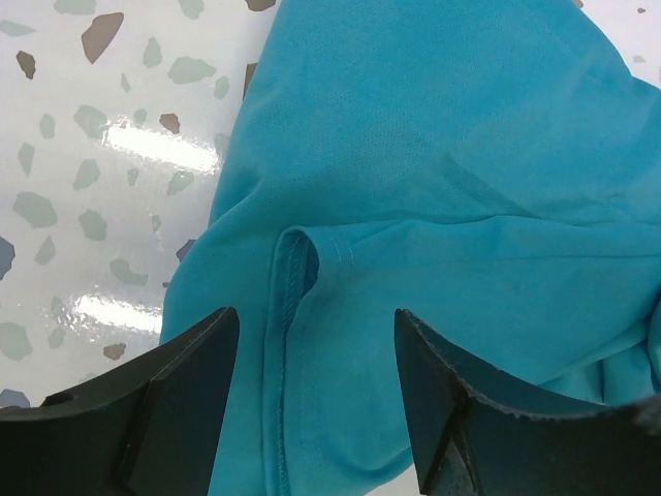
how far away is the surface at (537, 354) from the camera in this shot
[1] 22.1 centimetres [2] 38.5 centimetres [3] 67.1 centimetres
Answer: 1
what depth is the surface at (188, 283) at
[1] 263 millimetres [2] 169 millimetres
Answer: 2
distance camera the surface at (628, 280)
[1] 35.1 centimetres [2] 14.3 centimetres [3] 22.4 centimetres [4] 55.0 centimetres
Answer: 3
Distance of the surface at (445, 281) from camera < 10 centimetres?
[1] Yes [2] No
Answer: 2
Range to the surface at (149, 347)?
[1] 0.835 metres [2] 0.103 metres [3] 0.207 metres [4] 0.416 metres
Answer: 3
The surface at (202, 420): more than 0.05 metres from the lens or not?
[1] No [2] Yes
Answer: 2
